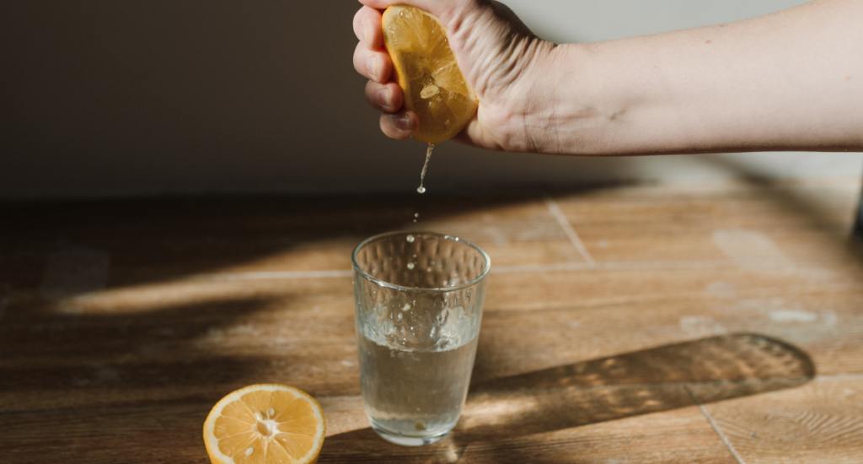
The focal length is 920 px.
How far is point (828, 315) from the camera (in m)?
0.75
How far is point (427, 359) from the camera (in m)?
0.54
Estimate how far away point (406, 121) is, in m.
0.61
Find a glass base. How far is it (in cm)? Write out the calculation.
Pixel: (408, 439)
Edges: (372, 428), (448, 434)
Apparent size = √((448 − 372)² + (434 − 428)²) = 76 px
Physical size ≈ 4.8 cm
Depth = focal length × physical size ÷ apparent size = 920 × 4.8 ÷ 76 = 58.1 cm
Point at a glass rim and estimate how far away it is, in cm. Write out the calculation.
Pixel: (420, 288)
Edges: (351, 258), (490, 267)
Apparent size = √((490 − 351)² + (267 − 258)²) = 139 px
Physical size ≈ 8.0 cm
Depth = focal length × physical size ÷ apparent size = 920 × 8.0 ÷ 139 = 52.9 cm
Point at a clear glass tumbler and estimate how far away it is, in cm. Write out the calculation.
Pixel: (417, 330)
Edges: (410, 444), (422, 234)
Apparent size = √((422 − 410)² + (444 − 234)²) = 210 px
Physical size ≈ 12.7 cm
Depth = focal length × physical size ÷ apparent size = 920 × 12.7 ÷ 210 = 55.6 cm
